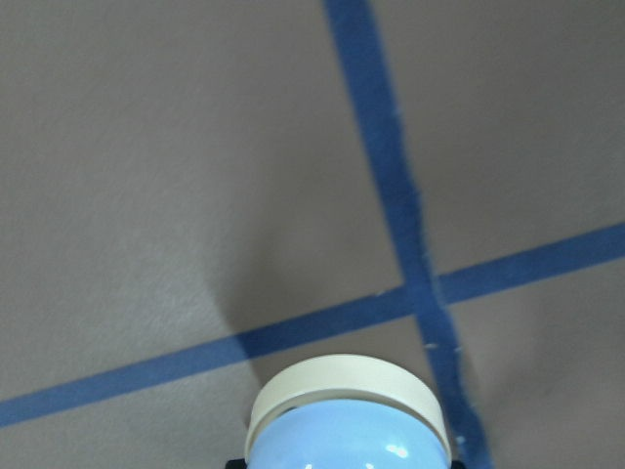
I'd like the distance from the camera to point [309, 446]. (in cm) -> 12.0 cm.
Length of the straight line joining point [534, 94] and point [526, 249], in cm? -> 4.3 cm.
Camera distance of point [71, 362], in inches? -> 6.2 in.
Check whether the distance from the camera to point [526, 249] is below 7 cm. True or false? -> False.
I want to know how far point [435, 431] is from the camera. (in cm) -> 13.4 cm.
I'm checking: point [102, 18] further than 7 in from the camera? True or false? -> False.
